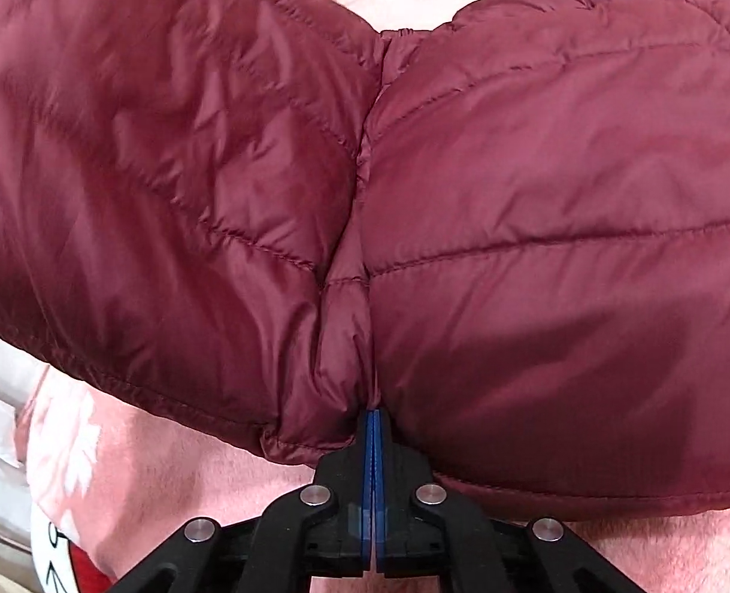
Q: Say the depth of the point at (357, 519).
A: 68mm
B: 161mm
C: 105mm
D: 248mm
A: A
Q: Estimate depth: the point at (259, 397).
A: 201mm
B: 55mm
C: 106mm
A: C
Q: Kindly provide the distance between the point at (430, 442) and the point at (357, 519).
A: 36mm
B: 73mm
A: A
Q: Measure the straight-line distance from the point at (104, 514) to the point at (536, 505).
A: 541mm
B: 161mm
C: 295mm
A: C
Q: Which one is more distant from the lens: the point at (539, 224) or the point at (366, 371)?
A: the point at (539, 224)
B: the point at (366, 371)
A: B
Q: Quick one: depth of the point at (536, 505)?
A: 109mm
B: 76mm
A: B
